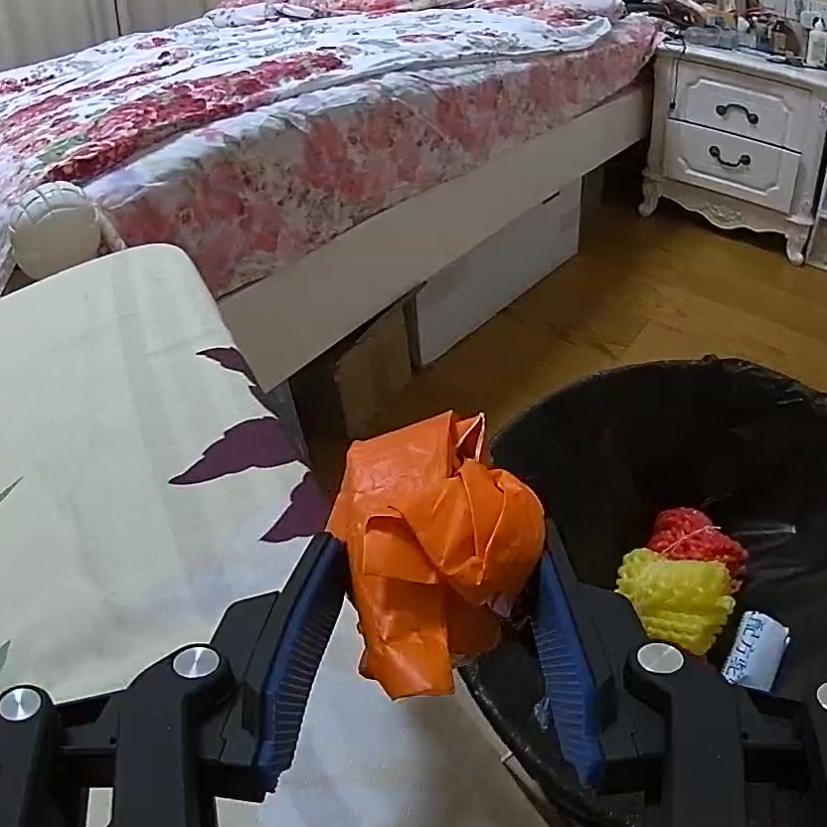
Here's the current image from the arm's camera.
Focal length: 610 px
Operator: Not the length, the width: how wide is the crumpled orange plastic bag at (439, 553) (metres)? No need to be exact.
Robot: Roughly 0.03 metres
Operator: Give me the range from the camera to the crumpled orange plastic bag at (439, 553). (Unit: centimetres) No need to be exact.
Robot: Roughly 10 centimetres
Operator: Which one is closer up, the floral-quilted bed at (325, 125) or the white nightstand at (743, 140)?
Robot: The floral-quilted bed
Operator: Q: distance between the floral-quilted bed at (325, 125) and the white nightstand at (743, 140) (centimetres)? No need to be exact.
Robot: Roughly 127 centimetres
